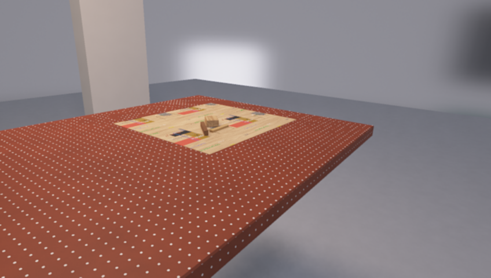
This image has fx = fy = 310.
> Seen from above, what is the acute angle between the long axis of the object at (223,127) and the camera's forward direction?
33°.
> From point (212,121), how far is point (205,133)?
2.8 inches.
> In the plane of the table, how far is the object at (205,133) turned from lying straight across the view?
76°.
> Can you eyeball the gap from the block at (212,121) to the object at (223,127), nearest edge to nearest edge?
0.4 inches.
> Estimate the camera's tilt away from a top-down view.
72°.
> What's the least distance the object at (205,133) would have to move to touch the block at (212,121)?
0.2 inches.
